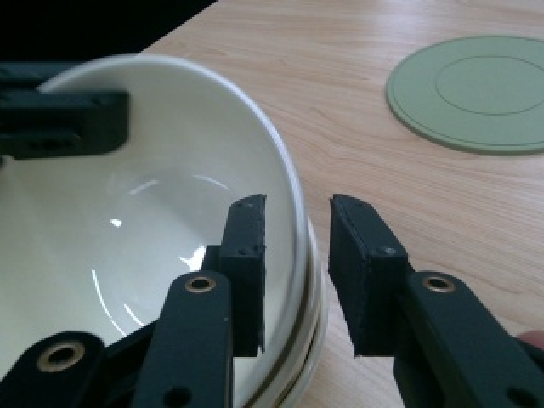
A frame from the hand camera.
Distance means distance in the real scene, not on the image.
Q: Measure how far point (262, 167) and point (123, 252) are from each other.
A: Somewhere around 7 centimeters.
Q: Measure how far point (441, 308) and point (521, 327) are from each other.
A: Somewhere around 16 centimeters.
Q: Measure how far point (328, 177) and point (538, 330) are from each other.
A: Somewhere around 15 centimeters.
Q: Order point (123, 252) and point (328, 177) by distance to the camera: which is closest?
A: point (123, 252)
